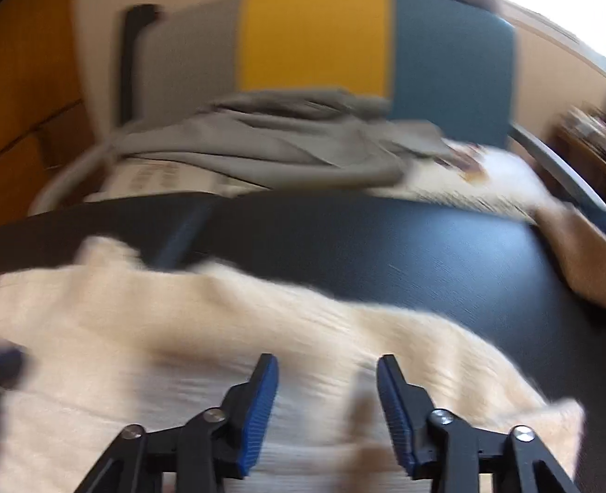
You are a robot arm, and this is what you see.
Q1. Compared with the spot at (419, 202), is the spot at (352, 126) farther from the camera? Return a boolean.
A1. True

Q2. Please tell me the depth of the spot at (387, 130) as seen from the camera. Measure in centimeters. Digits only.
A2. 54.3

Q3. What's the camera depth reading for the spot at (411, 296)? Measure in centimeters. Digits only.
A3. 17.4

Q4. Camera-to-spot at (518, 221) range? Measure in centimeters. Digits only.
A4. 23.7

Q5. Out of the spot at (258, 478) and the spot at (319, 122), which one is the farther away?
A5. spot at (319, 122)

